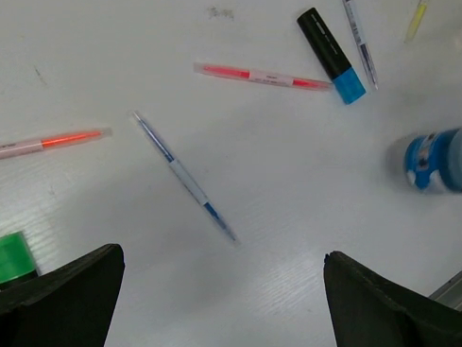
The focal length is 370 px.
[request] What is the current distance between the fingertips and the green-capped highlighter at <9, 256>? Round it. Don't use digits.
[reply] Twenty-one centimetres.
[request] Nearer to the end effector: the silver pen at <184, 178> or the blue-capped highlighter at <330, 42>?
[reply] The silver pen.
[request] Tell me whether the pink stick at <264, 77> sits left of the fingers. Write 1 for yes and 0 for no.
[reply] 0
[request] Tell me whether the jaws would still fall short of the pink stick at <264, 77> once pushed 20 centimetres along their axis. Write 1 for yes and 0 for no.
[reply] 1
